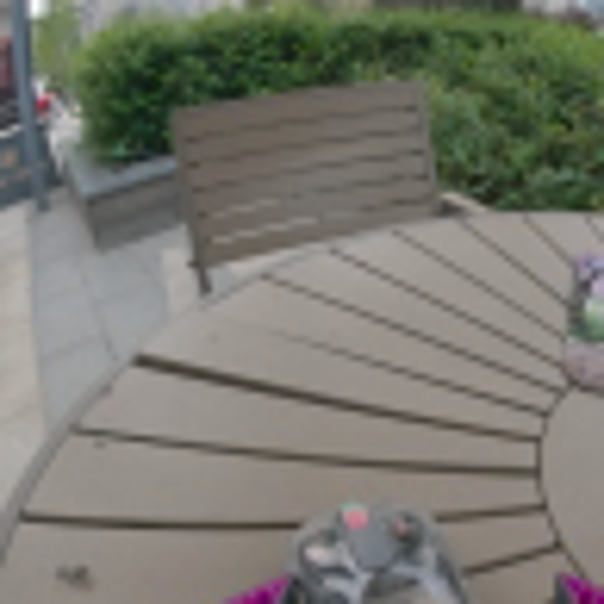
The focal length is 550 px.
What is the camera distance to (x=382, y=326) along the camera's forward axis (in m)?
0.39

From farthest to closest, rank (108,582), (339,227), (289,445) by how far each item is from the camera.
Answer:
(339,227) → (289,445) → (108,582)

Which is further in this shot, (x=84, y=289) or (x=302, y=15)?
(x=302, y=15)

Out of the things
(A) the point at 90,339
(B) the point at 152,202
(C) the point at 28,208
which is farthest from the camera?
(C) the point at 28,208

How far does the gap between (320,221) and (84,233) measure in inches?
113.45

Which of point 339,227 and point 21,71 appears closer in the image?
point 339,227

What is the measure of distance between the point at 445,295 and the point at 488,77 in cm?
260.1

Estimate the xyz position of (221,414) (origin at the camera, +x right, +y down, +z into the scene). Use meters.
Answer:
(-0.051, 0.066, 0.324)

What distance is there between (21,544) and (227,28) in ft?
11.20

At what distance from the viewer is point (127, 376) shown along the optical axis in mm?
375

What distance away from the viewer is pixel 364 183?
40.38 inches

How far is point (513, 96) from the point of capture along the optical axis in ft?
7.96

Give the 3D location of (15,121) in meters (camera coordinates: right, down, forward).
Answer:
(-2.778, -1.742, 4.341)

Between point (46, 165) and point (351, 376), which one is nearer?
point (351, 376)

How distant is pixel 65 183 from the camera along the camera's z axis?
4.82m

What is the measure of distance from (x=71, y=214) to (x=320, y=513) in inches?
165.07

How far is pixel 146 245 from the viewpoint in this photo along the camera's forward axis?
9.841 feet

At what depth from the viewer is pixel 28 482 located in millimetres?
290

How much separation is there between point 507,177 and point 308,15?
1.97 meters

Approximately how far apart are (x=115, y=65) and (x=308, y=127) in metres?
2.49

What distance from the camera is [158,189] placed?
10.213ft

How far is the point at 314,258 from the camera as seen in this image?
51.1cm

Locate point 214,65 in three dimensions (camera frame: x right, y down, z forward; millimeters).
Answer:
(-609, -1476, 3160)
